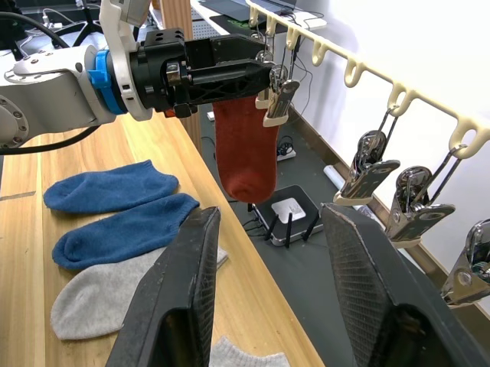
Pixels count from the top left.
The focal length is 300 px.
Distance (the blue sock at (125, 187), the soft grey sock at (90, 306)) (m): 0.180
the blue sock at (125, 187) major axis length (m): 0.178
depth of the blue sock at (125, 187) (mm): 446
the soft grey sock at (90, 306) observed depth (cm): 31.6
